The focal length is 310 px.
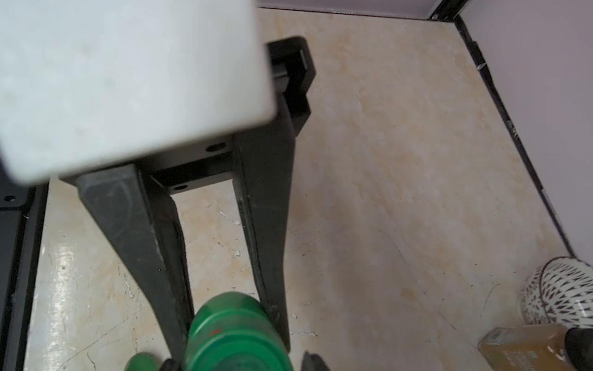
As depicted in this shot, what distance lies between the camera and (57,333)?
26.6 centimetres

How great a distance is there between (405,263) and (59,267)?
1.360 ft

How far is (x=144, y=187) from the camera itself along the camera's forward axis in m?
0.090

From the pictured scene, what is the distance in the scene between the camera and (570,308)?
45.7 cm

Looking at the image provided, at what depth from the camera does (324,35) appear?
573mm

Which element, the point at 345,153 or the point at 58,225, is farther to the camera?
the point at 345,153

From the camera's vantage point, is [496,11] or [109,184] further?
[496,11]

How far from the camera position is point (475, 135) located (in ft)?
1.897

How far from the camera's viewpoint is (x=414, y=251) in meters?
0.444

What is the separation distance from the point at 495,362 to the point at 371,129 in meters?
0.314

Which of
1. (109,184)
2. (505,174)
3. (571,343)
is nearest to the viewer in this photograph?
(109,184)

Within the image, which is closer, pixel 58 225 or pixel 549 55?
pixel 58 225

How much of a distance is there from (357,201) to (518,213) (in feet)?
0.848

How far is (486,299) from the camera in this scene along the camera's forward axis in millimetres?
448

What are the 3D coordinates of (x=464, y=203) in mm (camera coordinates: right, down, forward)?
(239, 25, 507)

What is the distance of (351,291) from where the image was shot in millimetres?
390

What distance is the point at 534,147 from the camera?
0.617 metres

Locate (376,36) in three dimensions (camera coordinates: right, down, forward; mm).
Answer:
(138, -254, 615)

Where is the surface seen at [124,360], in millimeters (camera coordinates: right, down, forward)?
(-172, 163, 278)

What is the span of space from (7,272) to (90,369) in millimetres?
131

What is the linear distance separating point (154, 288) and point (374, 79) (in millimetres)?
537

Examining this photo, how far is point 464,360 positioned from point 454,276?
9.4 centimetres

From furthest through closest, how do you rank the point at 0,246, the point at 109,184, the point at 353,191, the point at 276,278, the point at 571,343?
the point at 353,191 > the point at 571,343 > the point at 0,246 > the point at 276,278 > the point at 109,184
